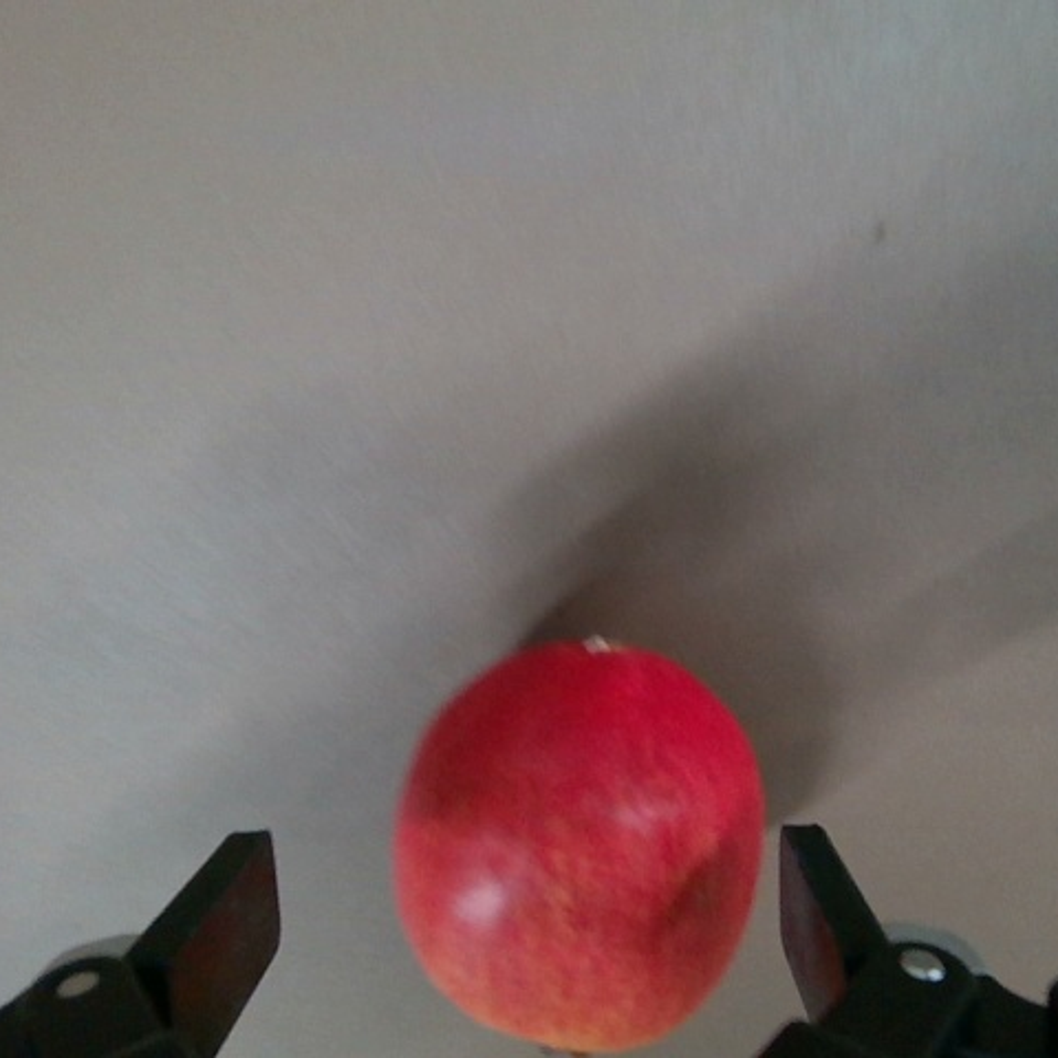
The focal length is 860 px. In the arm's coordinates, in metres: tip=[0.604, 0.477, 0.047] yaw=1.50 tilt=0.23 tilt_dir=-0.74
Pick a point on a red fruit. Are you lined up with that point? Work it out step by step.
Red fruit: pixel (580, 873)
Where the gripper would land: (528, 843)
Offset right in the picture ~ 0.013 m
Offset up in the picture ~ 0.012 m (as if seen from straight overhead; perspective puts the point's pixel below the landing spot)
Picture right, in the arm's axes = (cos(yaw), sin(yaw)) = (cos(1.50), sin(1.50)) = (0.071, 0.997)
Picture up, in the arm's axes = (-sin(yaw), cos(yaw)) = (-0.997, 0.071)
Move = offset right * picture right + offset up * picture up = 0.013 * (0.071, 0.997) + 0.012 * (-0.997, 0.071) = (-0.011, 0.014) m
New position = tip + move = (0.604, 0.477) + (-0.011, 0.014) = (0.593, 0.491) m
Length of the move = sqrt((-0.011)**2 + 0.014**2) = 0.018 m
Lined up (within 0.02 m)? 0.018 < 0.02, so yes
